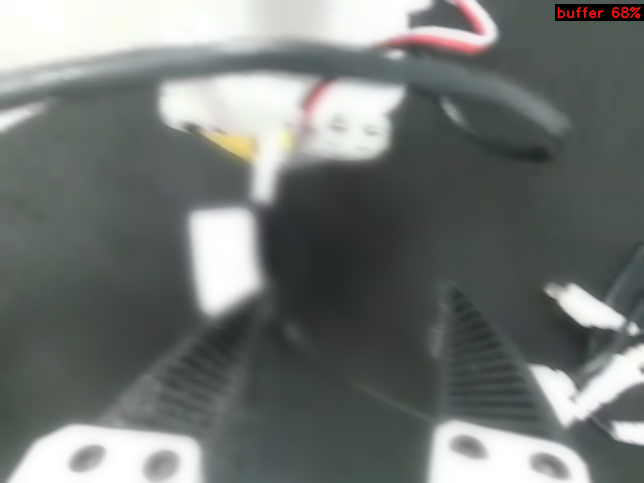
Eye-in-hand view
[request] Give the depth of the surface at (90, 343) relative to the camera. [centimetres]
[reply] 22.4
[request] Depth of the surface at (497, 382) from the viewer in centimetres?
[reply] 9.7
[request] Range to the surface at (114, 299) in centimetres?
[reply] 22.9
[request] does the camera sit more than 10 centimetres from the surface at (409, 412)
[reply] yes
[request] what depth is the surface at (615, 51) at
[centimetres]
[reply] 29.1
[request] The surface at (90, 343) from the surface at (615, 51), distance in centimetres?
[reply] 35.2
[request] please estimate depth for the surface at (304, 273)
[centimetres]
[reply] 24.3
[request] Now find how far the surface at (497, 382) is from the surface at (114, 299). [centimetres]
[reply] 19.1
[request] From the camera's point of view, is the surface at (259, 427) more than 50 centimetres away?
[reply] no
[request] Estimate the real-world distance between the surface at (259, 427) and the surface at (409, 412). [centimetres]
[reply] 7.7
